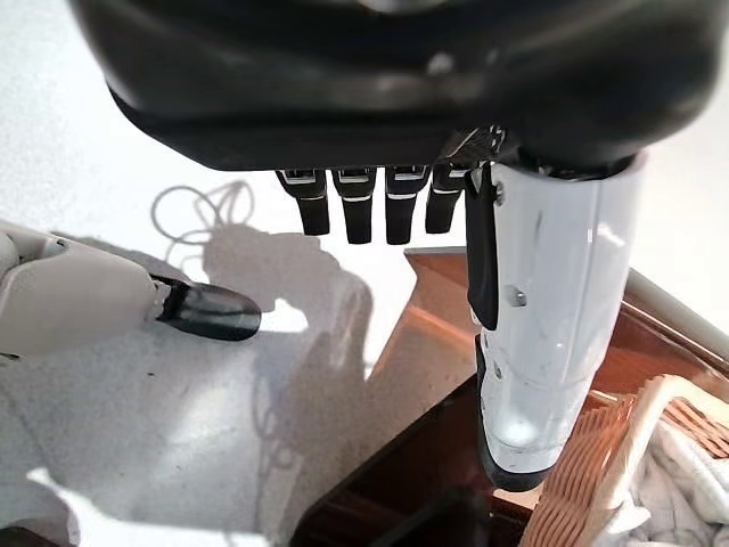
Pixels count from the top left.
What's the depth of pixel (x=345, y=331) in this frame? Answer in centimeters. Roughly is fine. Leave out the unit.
53

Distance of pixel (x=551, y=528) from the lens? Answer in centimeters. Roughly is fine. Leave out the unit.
19

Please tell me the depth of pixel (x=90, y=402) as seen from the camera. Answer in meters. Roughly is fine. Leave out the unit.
0.41

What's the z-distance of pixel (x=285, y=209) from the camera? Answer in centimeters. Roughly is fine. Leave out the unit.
52

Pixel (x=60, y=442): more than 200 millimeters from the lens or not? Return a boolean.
true

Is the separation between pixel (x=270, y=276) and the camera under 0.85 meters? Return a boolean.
true

